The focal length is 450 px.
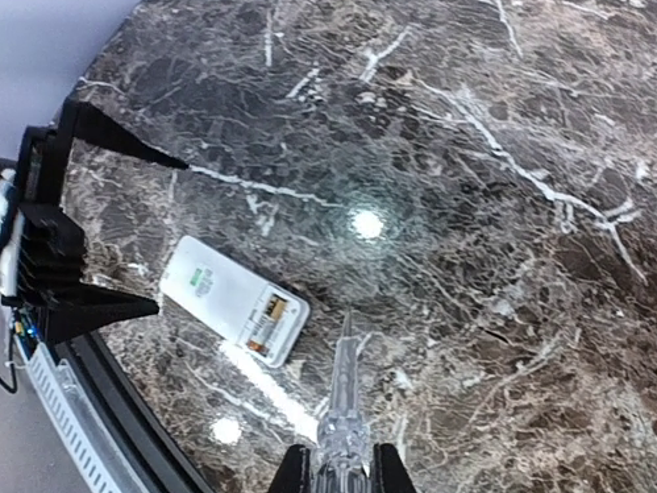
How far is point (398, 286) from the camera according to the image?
12.06 inches

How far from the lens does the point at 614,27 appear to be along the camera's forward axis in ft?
0.941

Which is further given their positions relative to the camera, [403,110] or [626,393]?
[403,110]

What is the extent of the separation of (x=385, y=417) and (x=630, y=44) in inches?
13.36

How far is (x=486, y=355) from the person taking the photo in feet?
0.883

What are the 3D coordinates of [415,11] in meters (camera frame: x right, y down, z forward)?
(0.079, -0.215, 0.370)

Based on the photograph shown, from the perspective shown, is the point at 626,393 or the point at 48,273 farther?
the point at 626,393

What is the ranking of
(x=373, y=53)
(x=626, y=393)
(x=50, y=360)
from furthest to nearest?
(x=50, y=360) → (x=373, y=53) → (x=626, y=393)

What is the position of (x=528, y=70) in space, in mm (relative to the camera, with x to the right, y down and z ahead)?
(155, -136, 309)

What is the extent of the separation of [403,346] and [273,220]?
0.484 ft

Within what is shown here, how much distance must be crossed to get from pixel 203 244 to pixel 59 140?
0.579 ft

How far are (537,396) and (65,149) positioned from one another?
0.305 metres

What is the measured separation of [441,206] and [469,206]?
0.020 metres

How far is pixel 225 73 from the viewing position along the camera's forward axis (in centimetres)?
44.8

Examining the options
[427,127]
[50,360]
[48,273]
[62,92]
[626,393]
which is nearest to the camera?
[48,273]

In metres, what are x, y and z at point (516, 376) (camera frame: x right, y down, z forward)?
(0.117, 0.081, 0.257)

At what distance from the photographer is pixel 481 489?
24.4cm

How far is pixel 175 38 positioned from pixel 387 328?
1.481 ft

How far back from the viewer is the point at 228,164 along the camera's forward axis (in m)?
0.404

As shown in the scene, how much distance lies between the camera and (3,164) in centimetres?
20.5

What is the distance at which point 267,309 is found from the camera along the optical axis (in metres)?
0.328

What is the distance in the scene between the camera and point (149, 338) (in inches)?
15.20

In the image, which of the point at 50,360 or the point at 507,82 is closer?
the point at 507,82
